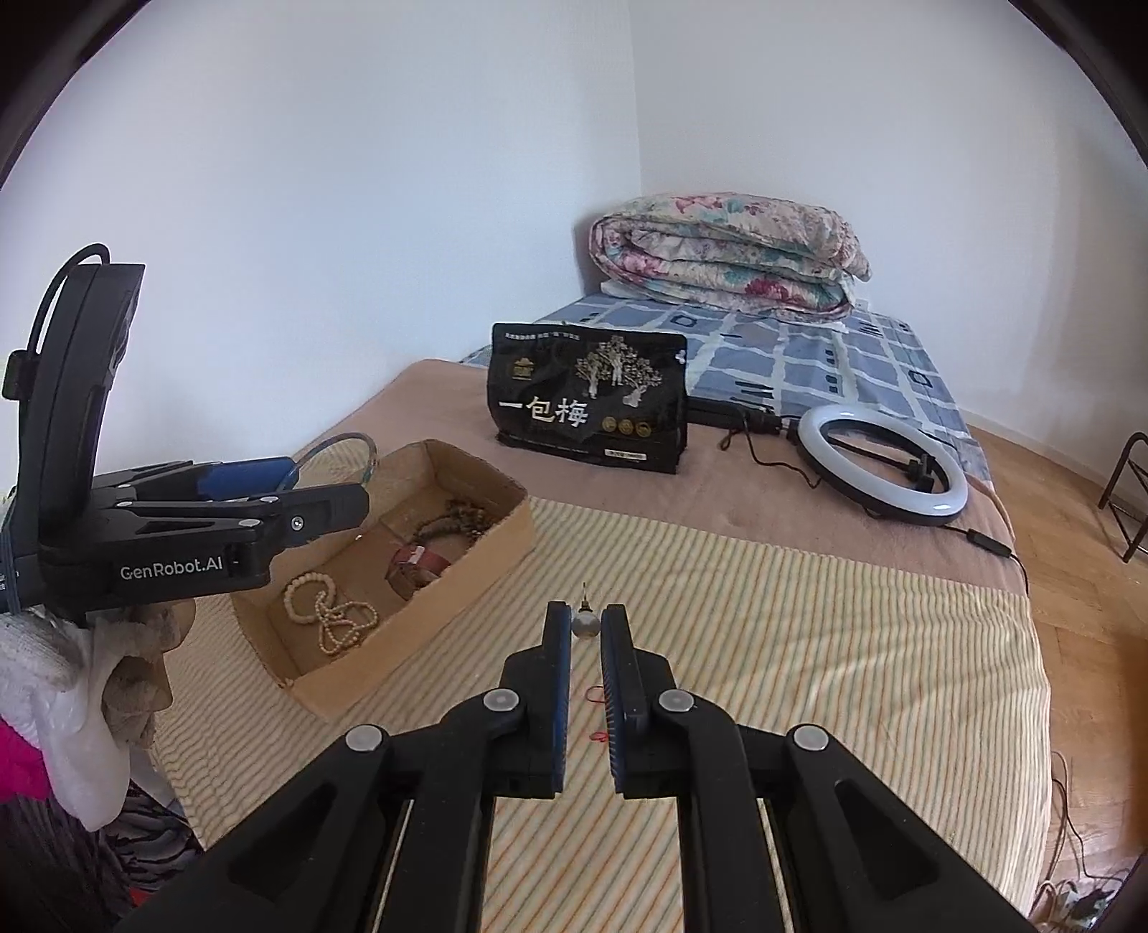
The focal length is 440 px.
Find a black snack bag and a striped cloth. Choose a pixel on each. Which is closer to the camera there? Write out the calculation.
Black snack bag: pixel (567, 390), depth ≈ 49.4 cm
Striped cloth: pixel (923, 672), depth ≈ 25.7 cm
Compare the depths: 25.7 < 49.4
Closer to the camera: striped cloth
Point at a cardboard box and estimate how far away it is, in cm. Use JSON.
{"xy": [412, 484], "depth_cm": 46.0}
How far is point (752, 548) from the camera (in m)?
0.384
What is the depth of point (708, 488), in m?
0.465
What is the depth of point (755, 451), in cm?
51.2
